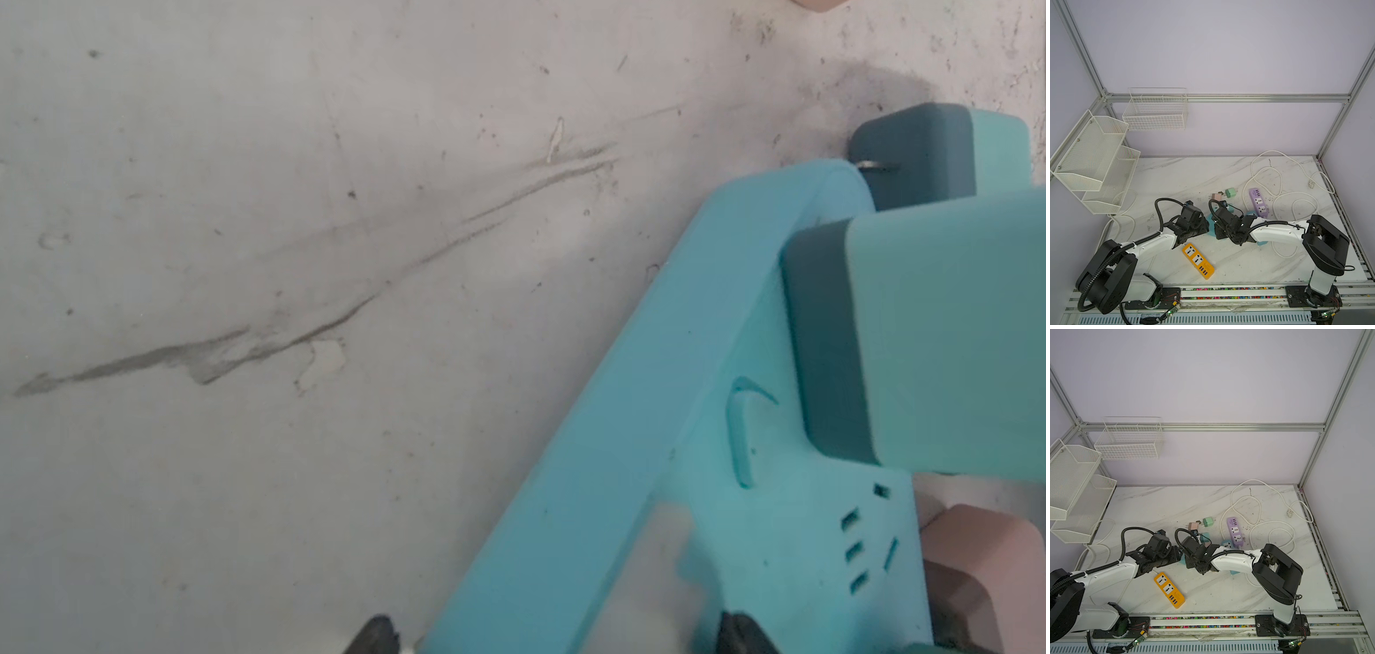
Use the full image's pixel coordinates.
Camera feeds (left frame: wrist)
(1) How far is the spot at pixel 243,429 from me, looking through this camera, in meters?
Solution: 0.111 m
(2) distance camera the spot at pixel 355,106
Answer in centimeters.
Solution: 11.8 cm
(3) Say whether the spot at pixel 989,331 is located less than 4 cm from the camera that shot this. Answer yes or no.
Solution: no
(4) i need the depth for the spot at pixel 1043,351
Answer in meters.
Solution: 0.077 m
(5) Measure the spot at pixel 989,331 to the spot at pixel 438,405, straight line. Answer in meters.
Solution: 0.095 m
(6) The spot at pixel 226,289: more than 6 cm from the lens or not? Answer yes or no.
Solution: yes
